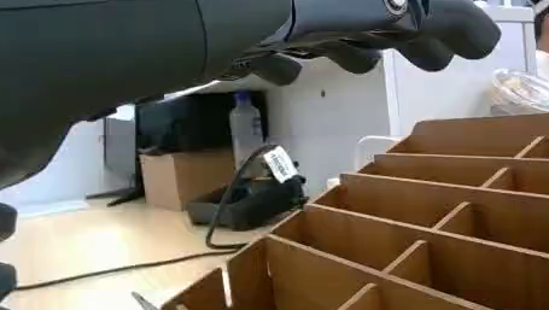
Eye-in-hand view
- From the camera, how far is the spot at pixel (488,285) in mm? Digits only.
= 159
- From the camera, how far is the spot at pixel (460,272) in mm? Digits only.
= 169
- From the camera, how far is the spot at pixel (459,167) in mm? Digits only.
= 228
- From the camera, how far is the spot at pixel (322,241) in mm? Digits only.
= 252
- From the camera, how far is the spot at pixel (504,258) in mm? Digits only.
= 152
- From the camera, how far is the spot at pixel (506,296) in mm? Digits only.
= 153
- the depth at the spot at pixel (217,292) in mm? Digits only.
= 243
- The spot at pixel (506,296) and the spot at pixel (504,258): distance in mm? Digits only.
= 12
